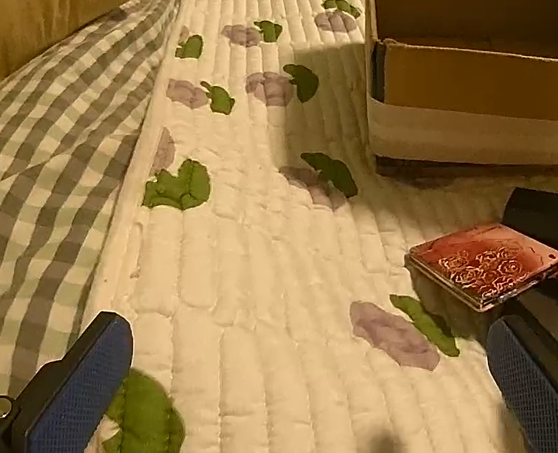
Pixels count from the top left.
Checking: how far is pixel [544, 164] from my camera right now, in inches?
10.3 in.
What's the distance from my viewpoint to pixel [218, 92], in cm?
32.0 cm.
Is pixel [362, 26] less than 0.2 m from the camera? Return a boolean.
False
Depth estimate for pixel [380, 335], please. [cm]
18.3 cm.
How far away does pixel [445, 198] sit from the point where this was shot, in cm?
27.9 cm.
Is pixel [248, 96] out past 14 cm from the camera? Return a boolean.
True
